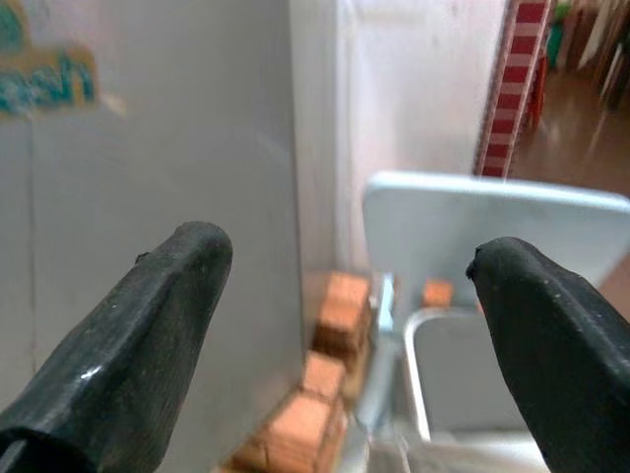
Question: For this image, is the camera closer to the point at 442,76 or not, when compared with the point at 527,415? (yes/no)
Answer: no

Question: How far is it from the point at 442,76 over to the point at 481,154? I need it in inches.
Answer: My estimate is 7.2in.

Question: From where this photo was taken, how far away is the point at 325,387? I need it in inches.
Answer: The camera is 30.8in from the point at 325,387.

